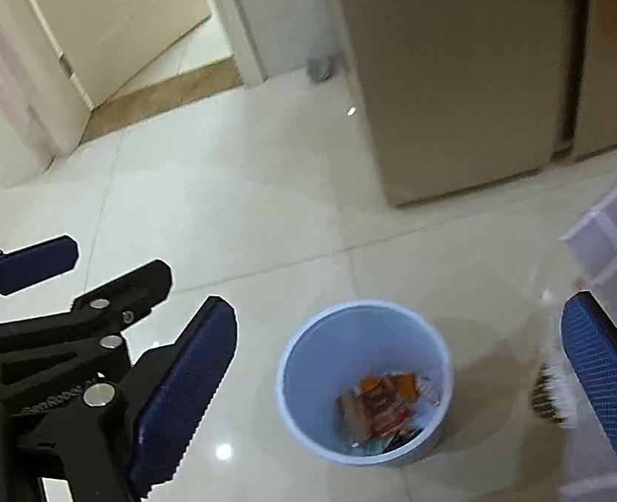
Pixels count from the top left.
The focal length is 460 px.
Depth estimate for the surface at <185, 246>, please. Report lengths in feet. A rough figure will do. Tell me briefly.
Around 4ft.
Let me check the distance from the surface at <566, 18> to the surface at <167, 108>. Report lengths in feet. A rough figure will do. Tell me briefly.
Somewhere around 5ft.
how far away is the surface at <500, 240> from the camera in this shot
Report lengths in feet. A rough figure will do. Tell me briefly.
Its depth is about 3ft.
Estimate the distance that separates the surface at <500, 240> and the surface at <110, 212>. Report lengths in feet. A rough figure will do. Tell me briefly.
About 4ft apart.
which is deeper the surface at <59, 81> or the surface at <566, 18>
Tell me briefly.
I think the surface at <59, 81>.
